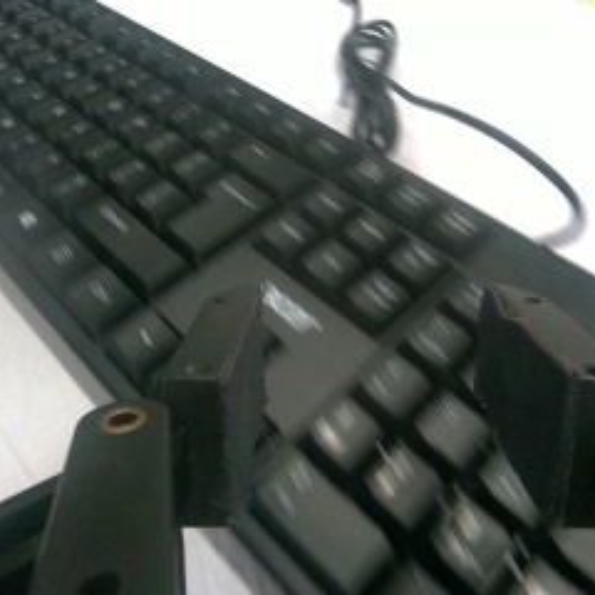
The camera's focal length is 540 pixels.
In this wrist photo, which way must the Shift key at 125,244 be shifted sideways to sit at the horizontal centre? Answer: right
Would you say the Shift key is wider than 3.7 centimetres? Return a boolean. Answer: False
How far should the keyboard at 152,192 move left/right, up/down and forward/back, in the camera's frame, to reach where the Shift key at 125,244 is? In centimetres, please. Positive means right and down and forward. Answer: (-0.4, 2.0, -1.5)
